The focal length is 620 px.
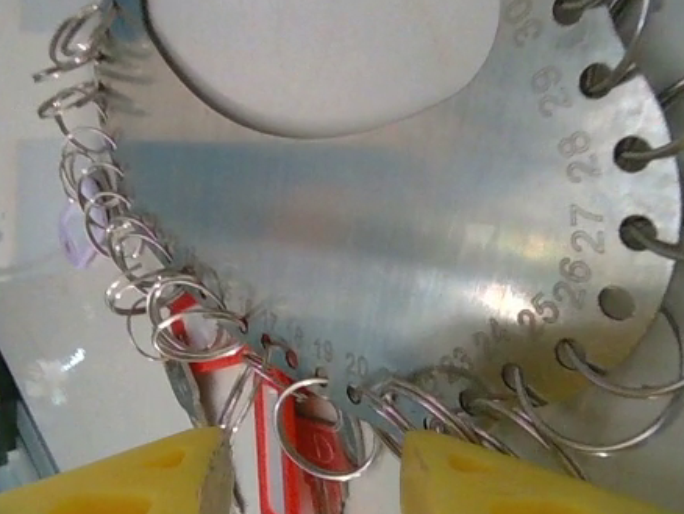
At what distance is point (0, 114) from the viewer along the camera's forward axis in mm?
283

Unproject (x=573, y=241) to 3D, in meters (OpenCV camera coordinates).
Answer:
(0.030, -0.002, 0.082)

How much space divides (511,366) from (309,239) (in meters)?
0.052

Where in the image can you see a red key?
(336, 496)

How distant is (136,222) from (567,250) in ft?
0.438

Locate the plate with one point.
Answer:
(436, 207)

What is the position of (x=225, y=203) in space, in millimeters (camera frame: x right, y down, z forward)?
(-29, -13, 149)

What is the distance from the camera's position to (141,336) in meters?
0.202

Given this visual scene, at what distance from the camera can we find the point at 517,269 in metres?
0.090

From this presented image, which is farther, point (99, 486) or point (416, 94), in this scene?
point (416, 94)

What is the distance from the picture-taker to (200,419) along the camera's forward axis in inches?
6.73

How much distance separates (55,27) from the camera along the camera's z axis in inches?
8.49

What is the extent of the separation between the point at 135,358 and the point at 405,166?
141 mm

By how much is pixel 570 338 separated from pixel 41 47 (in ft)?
0.738

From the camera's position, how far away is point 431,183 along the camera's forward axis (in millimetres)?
102

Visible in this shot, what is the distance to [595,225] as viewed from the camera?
80mm

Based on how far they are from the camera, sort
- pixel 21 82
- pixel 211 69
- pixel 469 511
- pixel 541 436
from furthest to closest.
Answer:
pixel 21 82 → pixel 211 69 → pixel 541 436 → pixel 469 511

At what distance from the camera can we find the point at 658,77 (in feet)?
0.250

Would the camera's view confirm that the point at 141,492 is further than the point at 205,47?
No
